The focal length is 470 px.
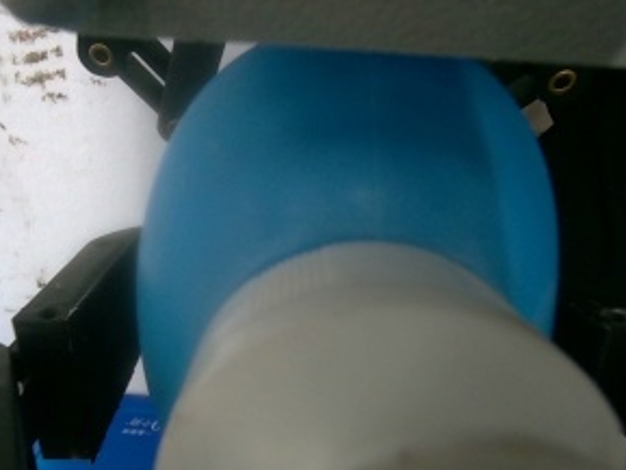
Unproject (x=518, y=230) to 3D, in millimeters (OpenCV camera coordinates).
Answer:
(35, -1, 86)

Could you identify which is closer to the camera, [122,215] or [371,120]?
[371,120]

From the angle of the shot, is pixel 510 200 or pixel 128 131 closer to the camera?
pixel 510 200

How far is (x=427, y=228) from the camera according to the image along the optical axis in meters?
0.08

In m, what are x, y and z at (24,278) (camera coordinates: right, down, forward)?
(-0.184, 0.028, 0.280)

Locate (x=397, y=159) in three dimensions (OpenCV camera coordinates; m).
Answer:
(0.013, -0.012, 0.079)

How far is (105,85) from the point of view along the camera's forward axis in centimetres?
24.7

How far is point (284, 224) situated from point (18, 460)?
0.162 feet

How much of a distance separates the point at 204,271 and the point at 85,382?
0.03 meters

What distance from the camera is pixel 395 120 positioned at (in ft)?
0.26

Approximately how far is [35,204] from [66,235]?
0.082 ft

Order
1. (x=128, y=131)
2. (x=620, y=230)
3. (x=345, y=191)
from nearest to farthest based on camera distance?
(x=345, y=191), (x=128, y=131), (x=620, y=230)

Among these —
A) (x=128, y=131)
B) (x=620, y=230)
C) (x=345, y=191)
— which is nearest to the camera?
(x=345, y=191)

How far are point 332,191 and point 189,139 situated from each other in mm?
31

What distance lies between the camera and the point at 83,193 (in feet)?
0.87

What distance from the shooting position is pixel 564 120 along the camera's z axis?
1.428 feet

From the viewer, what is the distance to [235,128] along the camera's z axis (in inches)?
3.25

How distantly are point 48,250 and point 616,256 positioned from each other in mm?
407

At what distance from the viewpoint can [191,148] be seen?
8.6 cm

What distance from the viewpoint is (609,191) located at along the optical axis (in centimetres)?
38.4

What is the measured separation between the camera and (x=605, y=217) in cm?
38.3
